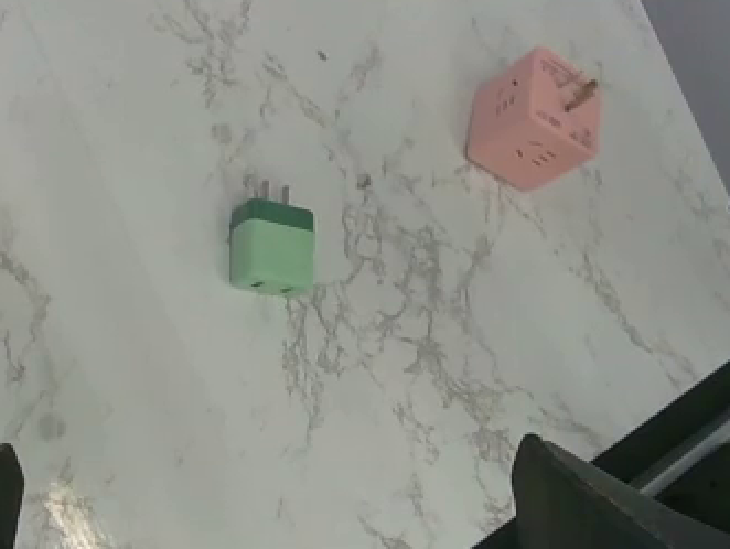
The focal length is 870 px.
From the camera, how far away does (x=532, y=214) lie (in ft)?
2.032

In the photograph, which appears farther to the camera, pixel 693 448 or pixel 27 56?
pixel 693 448

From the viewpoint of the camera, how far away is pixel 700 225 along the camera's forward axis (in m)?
0.725

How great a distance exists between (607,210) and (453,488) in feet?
0.857

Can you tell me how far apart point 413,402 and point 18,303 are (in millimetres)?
235

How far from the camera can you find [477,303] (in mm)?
567

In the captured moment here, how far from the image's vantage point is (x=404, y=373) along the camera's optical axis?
1.703 feet

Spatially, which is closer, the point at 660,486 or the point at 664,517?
the point at 664,517

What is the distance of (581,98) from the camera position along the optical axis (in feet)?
1.909

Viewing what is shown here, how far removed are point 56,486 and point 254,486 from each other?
0.343 ft

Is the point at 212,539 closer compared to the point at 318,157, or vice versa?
the point at 212,539

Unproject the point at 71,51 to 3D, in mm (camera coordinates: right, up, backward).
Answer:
(-155, 118, -455)

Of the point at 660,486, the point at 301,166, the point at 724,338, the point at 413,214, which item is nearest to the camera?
the point at 301,166

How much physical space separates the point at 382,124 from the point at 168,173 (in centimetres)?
15.7

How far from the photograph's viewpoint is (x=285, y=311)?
48.4 cm

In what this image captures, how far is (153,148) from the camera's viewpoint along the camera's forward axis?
1.529 feet

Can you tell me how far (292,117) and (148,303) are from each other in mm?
153

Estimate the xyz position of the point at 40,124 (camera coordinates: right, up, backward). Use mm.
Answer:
(-165, 77, -434)

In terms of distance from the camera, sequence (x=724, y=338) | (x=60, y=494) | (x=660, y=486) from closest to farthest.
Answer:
(x=60, y=494), (x=660, y=486), (x=724, y=338)

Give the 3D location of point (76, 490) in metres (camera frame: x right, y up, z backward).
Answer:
(-0.137, -0.102, -0.390)

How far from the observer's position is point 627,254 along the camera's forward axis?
2.184ft

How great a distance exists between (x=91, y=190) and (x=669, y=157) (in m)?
0.479

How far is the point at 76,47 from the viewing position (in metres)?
0.457
